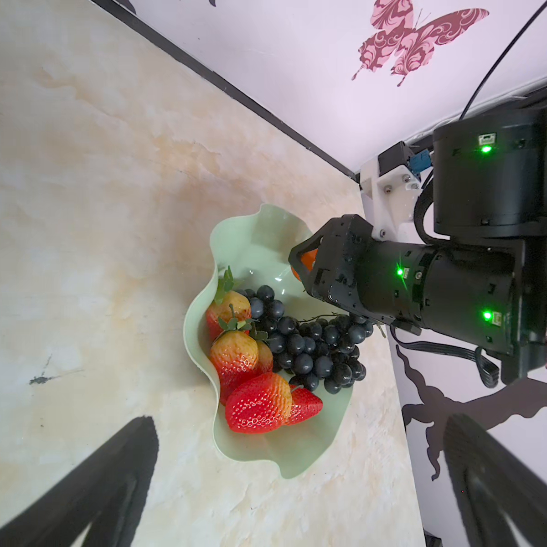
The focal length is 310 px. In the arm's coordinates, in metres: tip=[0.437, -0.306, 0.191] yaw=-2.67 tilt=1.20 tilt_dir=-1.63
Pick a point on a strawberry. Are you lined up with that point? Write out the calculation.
Strawberry: pixel (261, 401)
Spot straight below the gripper: (67, 432)
Offset right in the picture ~ 0.102 m
Offset up in the picture ~ 0.019 m
Picture right, in the arm's axes = (cos(yaw), sin(yaw)) = (cos(-2.67), sin(-2.67)) = (-0.891, -0.454)
Picture up, in the arm's axes = (-sin(yaw), cos(yaw)) = (0.454, -0.891)
Move = offset right * picture right + offset up * picture up = 0.102 * (-0.891, -0.454) + 0.019 * (0.454, -0.891) = (-0.082, -0.063) m
Target = tip + move = (0.437, -0.306) + (-0.082, -0.063) = (0.355, -0.369) m
Distance to move = sqrt((-0.082)**2 + (-0.063)**2) = 0.103 m
Lined up (within 0.02 m)? 0.103 >= 0.02, so no
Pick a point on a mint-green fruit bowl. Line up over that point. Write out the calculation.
Mint-green fruit bowl: pixel (252, 242)
Spot straight below the gripper: (67, 432)
Offset right in the picture ~ 0.099 m
Offset up in the picture ~ 0.155 m
Picture right, in the arm's axes = (cos(yaw), sin(yaw)) = (cos(-2.67), sin(-2.67)) = (-0.891, -0.454)
Picture up, in the arm's axes = (-sin(yaw), cos(yaw)) = (0.454, -0.891)
Move = offset right * picture right + offset up * picture up = 0.099 * (-0.891, -0.454) + 0.155 * (0.454, -0.891) = (-0.018, -0.183) m
Target = tip + move = (0.437, -0.306) + (-0.018, -0.183) = (0.419, -0.489) m
Distance to move = sqrt((-0.018)**2 + (-0.183)**2) = 0.184 m
Already lined up (within 0.02 m)? 0.184 >= 0.02, so no
